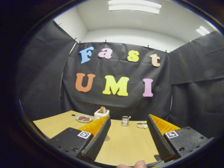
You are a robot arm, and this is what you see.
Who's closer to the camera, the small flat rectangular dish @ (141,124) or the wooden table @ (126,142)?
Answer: wooden table
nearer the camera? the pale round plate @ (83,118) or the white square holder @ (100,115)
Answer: white square holder
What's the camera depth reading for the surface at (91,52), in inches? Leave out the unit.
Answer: 51.0
